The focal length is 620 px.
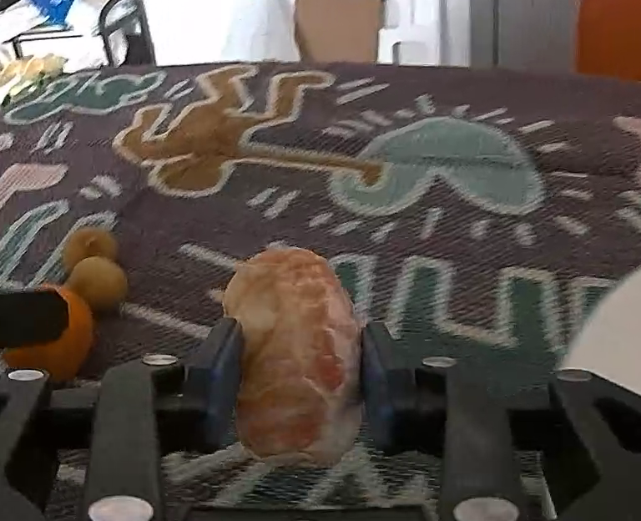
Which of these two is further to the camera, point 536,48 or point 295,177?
point 536,48

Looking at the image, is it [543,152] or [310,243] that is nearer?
[310,243]

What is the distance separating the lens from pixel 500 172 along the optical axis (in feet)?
1.083

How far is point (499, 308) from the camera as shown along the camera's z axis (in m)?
0.253

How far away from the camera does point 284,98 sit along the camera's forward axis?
43.6 cm

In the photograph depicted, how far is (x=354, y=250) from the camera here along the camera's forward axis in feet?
0.966

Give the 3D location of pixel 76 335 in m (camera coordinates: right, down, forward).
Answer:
(-0.096, 0.031, 0.233)

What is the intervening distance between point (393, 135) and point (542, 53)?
1.382m

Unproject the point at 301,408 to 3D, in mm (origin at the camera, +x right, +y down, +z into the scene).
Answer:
(-4, 30, 122)

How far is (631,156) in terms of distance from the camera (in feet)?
1.047

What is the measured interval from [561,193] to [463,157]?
61 mm

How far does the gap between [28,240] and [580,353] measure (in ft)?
0.942

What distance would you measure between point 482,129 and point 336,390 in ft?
0.891

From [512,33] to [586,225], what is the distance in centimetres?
142.4

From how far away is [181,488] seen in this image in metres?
0.205

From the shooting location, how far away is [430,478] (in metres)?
0.196

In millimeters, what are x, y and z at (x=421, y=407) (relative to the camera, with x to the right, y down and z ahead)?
(16, 23, 95)

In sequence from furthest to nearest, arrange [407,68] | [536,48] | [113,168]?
[536,48]
[407,68]
[113,168]

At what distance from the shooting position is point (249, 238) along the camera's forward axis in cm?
31.1

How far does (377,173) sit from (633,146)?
0.501 ft

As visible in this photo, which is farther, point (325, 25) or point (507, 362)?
point (325, 25)

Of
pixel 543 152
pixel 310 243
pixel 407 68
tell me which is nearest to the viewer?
pixel 310 243

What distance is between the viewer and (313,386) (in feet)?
0.402
